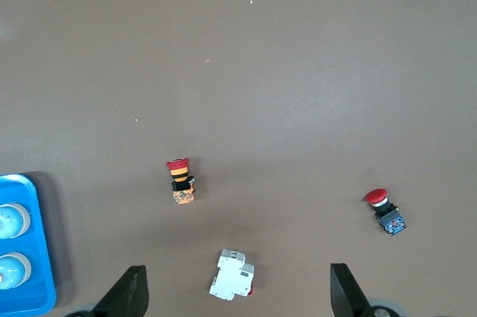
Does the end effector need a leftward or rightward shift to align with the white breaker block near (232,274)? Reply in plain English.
Horizontally, the white breaker block near (232,274) is offset from the gripper to the left.
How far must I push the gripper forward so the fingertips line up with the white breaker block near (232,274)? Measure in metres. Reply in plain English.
Along the tool axis, the white breaker block near (232,274) sits beyond the tool tip by 0.365 m.
